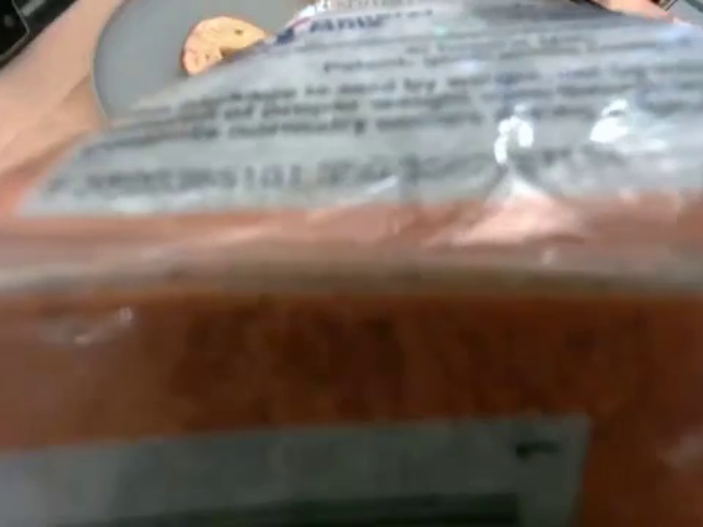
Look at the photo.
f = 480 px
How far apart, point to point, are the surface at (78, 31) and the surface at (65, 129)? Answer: 4.3 inches
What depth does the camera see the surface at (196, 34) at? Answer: 18.6 inches
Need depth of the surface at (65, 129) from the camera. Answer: 16.4 inches
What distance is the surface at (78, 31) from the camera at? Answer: 17.8 inches
